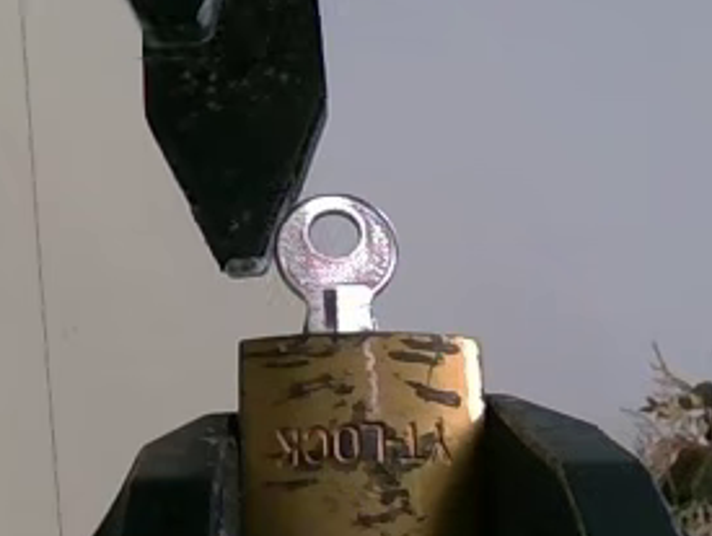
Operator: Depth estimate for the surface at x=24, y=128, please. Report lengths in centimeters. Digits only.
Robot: 40.8
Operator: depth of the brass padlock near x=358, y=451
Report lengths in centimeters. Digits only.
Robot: 9.5
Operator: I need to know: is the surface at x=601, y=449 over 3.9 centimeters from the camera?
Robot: Yes.
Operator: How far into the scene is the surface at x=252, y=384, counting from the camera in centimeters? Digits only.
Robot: 9.9
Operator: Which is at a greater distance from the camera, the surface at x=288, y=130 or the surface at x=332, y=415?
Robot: surface at x=288, y=130
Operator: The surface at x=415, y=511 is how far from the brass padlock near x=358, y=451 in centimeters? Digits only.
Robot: 0.8
